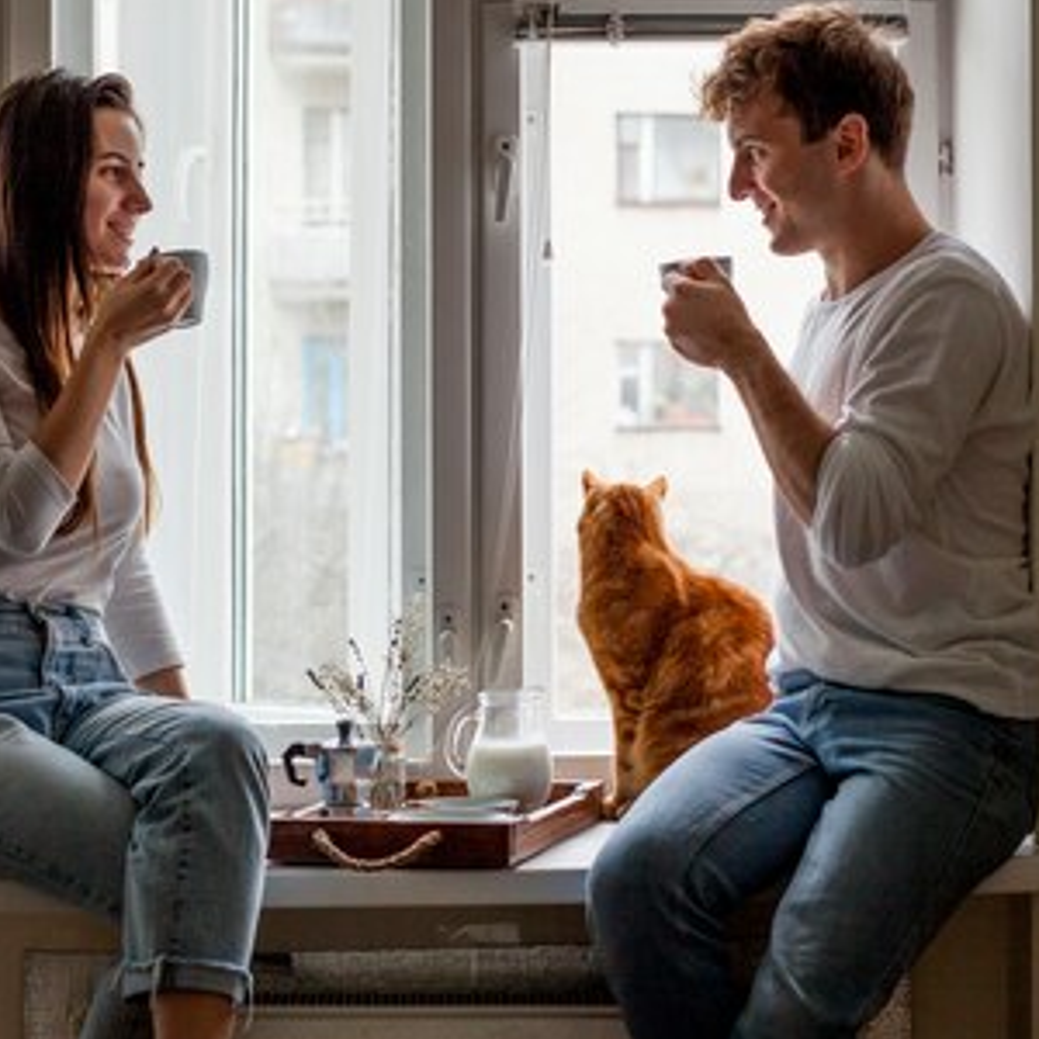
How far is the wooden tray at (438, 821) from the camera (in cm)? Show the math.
Endpoints: (269, 851), (607, 817)
Real size ≈ 31.7 cm
Size in pixels = √((607 − 269)² + (851 − 817)²) = 340 px
Focal length ≈ 2410 px
Distance from the camera = focal length × real size / size in pixels = 2410 × 31.7 / 340 = 224.7 cm
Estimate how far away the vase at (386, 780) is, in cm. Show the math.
Endpoints: (392, 745), (388, 810)
Real size ≈ 6.5 cm
Size in pixels = √((392 − 388)² + (810 − 745)²) = 65 px
Distance from the camera = focal length × real size / size in pixels = 2410 × 6.5 / 65 = 241.0 cm
